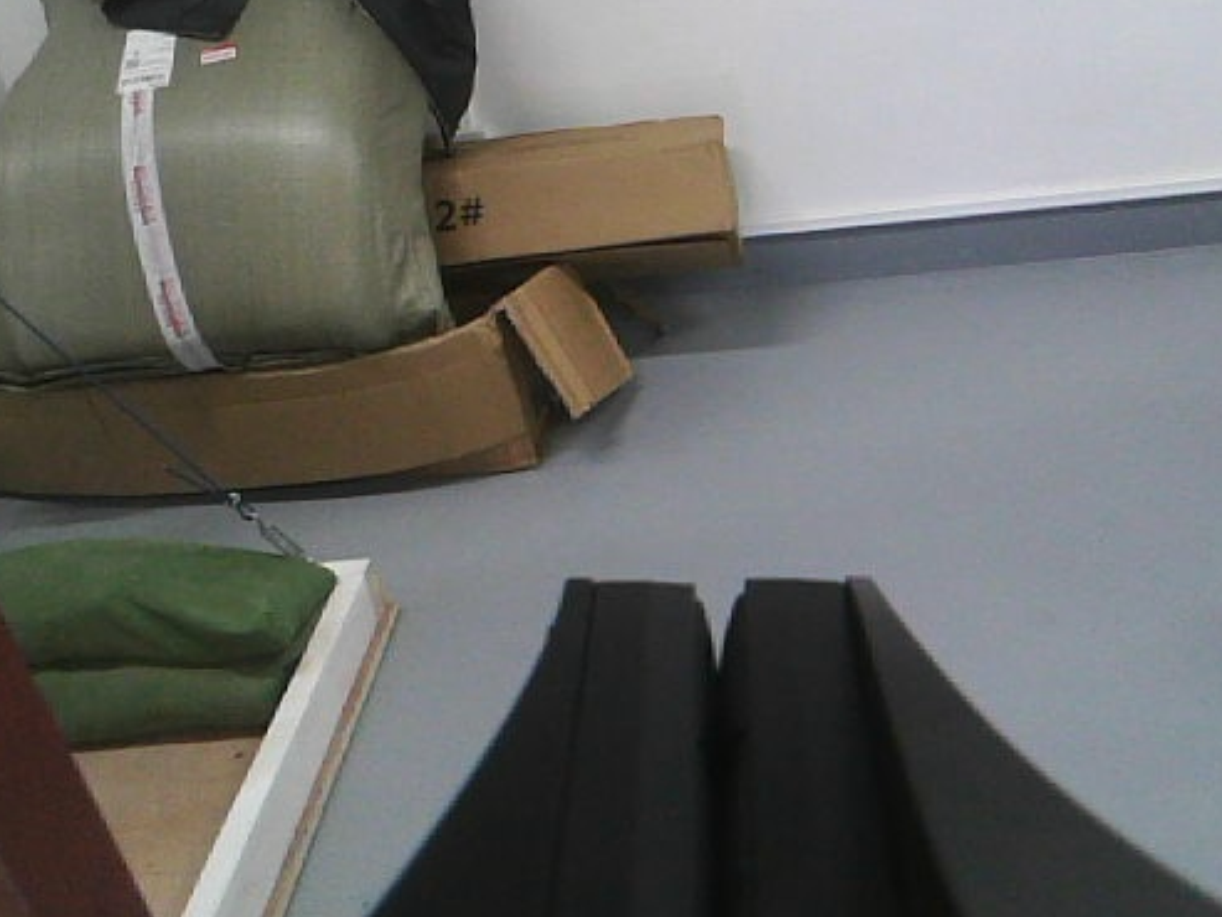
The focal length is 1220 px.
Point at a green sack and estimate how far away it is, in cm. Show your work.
Location: (92, 605)
Endpoints: (157, 541), (157, 662)
Span in pixels = 662 − 541 = 121 px
True span ≈ 14.0 cm
Distance = focal length × true span ÷ span in pixels = 1220 × 14.0 ÷ 121 = 141.2 cm
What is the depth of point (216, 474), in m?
1.829
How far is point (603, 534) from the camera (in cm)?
168.5
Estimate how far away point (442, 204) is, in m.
1.948
